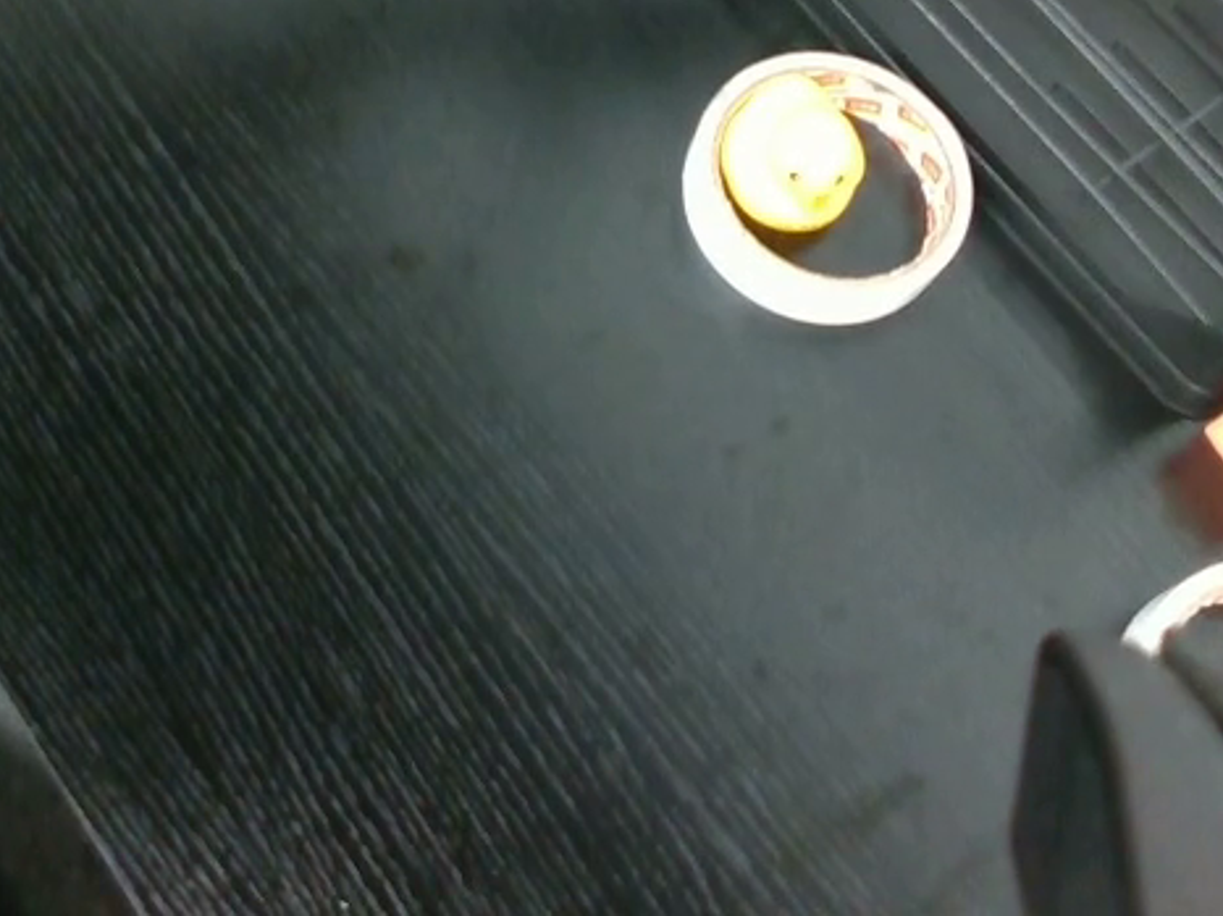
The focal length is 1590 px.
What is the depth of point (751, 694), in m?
0.464
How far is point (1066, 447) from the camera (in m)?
0.513
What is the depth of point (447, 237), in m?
0.507
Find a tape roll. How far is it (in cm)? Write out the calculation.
Pixel: (867, 90)
Opposite edges: (698, 125), (954, 253)
Span in the image = √((954 - 698)² + (253 - 125)²) = 286 px
Actual span ≈ 9.1 cm
Depth = focal length · actual span / span in the image = 1590 · 9.1 / 286 = 50.6 cm
